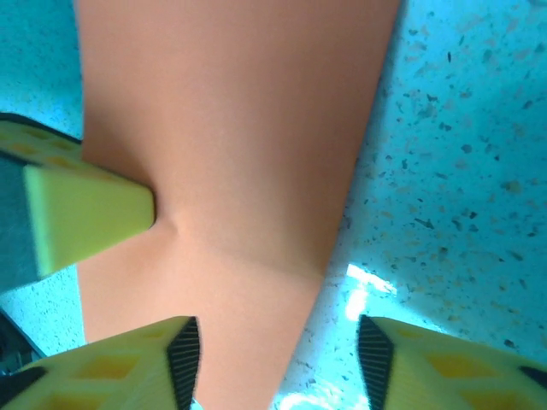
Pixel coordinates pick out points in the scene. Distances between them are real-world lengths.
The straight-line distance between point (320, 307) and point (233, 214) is two inches.
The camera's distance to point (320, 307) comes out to five inches.
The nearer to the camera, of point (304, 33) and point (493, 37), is point (493, 37).
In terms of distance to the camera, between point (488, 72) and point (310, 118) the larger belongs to point (310, 118).
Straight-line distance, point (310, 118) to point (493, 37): two inches.
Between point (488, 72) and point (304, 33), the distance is two inches.
